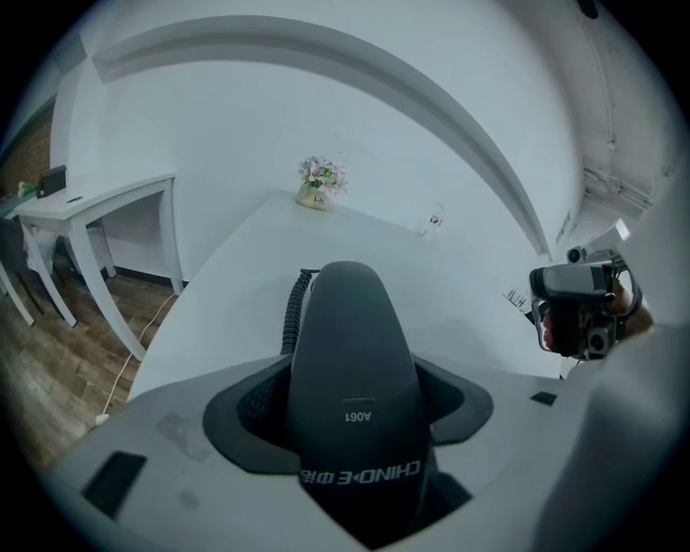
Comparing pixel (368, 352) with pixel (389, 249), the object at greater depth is pixel (389, 249).
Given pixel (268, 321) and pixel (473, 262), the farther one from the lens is pixel (473, 262).
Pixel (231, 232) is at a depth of 73 cm.
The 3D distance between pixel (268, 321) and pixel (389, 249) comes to 38 cm.
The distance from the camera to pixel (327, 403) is 6 cm.
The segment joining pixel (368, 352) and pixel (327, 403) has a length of 3 cm.
